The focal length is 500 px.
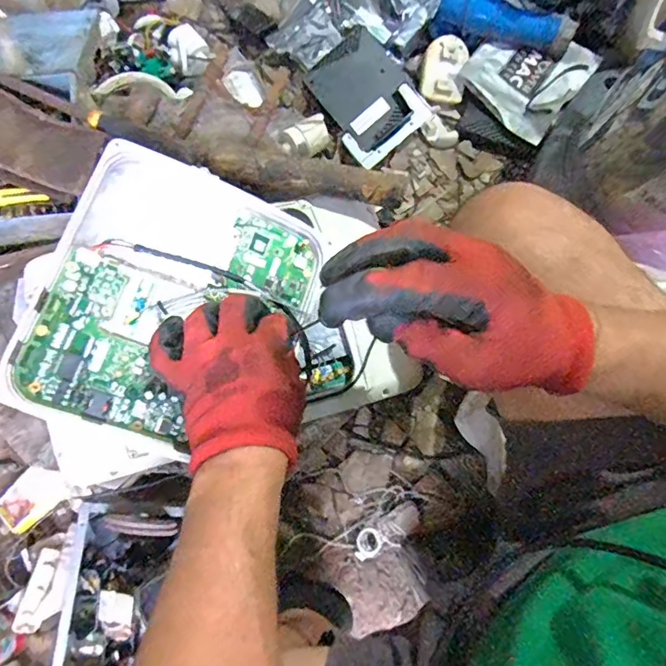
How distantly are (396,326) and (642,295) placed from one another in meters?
0.20

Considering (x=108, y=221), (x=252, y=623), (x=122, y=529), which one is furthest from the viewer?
(x=122, y=529)

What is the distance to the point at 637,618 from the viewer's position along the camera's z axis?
0.828 ft

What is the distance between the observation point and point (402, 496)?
799 mm

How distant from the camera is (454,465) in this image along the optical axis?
2.684ft

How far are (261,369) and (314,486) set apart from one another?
0.51m

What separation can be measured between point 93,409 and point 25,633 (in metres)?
0.54

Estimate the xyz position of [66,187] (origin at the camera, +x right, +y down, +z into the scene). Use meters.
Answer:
(-0.239, -0.130, 0.449)

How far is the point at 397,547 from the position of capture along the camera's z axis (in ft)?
2.55

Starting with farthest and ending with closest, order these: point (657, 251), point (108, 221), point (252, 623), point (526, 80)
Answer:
point (526, 80) → point (657, 251) → point (108, 221) → point (252, 623)

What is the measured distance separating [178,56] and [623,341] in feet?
2.97

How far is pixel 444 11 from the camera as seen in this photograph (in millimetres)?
896

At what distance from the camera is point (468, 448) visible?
82.1 cm

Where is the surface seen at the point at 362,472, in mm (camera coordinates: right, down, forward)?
(48, 230, 814)

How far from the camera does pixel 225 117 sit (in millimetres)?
540

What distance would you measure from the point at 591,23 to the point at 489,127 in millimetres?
297

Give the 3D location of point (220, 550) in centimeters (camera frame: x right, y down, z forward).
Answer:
(-6.3, 12.2, 27.9)

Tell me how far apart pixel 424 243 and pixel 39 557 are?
2.504 ft

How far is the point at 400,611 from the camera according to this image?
756mm

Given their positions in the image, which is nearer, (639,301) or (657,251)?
(639,301)

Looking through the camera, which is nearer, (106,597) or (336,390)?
(336,390)

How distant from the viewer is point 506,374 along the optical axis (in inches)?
10.61
